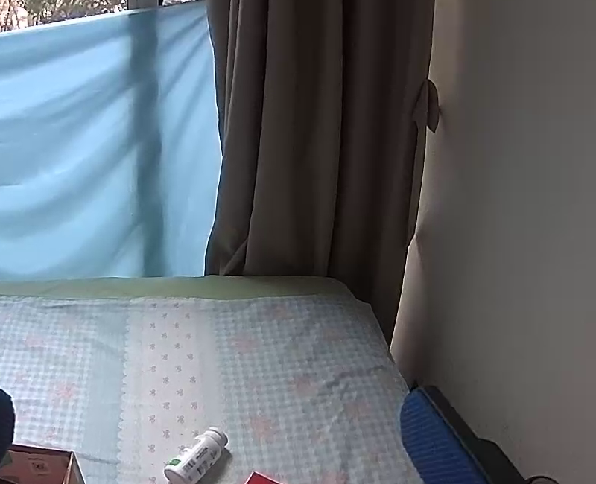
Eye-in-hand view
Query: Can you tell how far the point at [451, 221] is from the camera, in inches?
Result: approximately 36.5 inches
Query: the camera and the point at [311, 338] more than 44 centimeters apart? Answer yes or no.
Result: yes
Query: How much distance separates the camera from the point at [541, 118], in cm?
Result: approximately 64.4 centimeters
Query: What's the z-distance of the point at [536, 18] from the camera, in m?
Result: approximately 0.612 meters
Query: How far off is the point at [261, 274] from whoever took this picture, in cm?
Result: approximately 109.1 centimeters
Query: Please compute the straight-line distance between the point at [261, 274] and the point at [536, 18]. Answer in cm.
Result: approximately 81.5 centimeters
